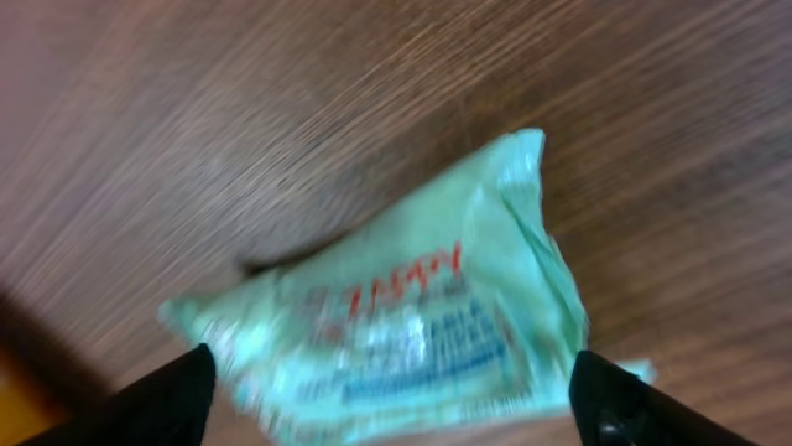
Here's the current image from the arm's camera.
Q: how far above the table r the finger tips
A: 4.2 centimetres
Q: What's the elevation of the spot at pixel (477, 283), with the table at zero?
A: 1.5 centimetres
